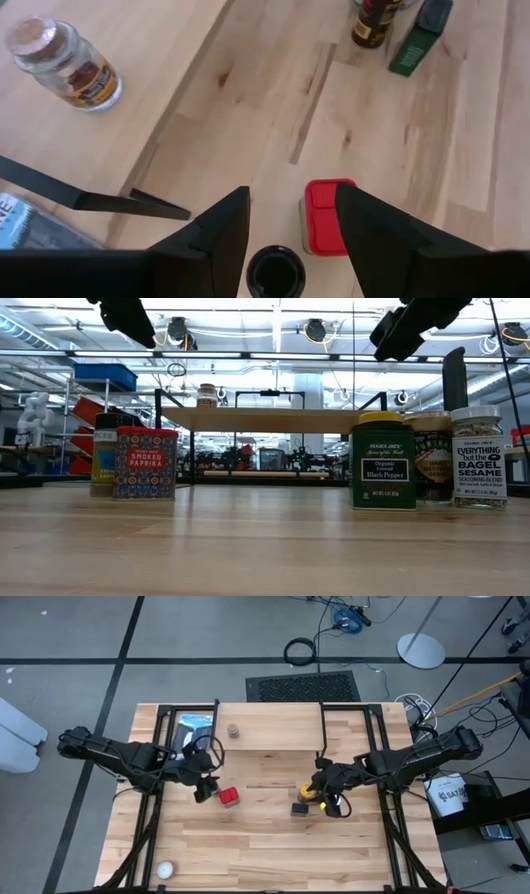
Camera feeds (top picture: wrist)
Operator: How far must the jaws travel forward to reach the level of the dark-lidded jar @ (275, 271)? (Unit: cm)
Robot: Approximately 5.7 cm.
